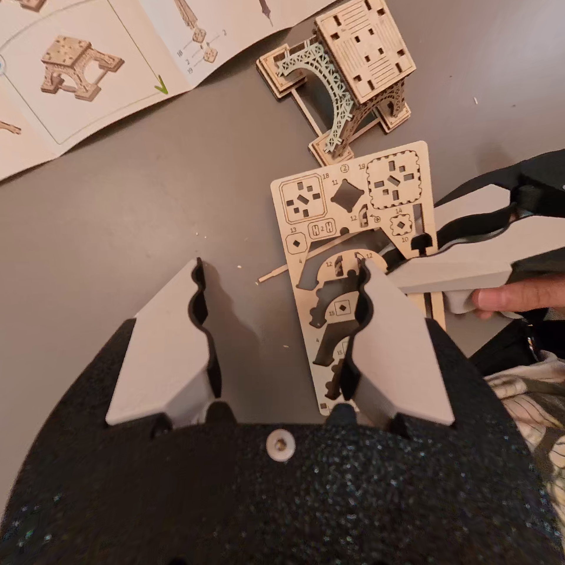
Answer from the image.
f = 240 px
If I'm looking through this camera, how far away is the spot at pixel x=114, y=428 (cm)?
The depth is 5.6 centimetres.
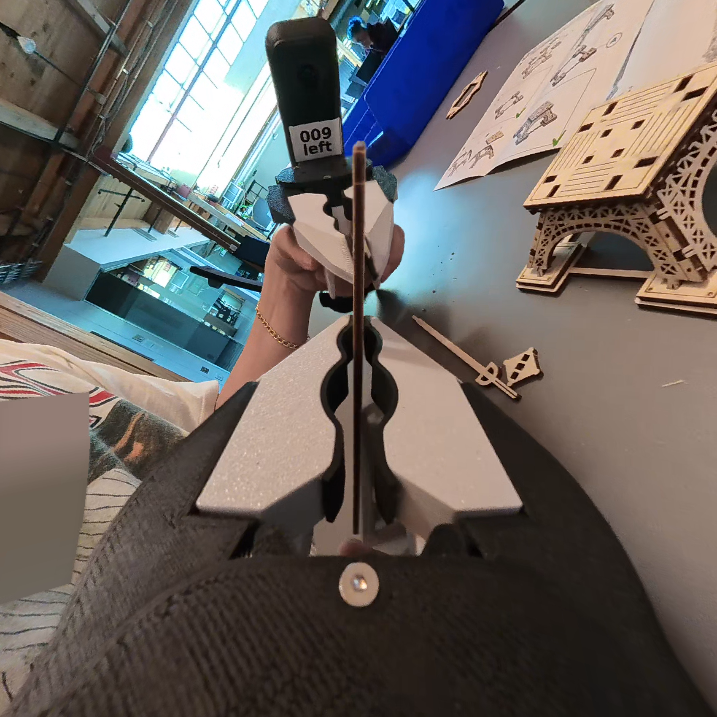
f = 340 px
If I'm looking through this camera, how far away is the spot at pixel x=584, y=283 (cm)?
The depth is 13.9 centimetres.
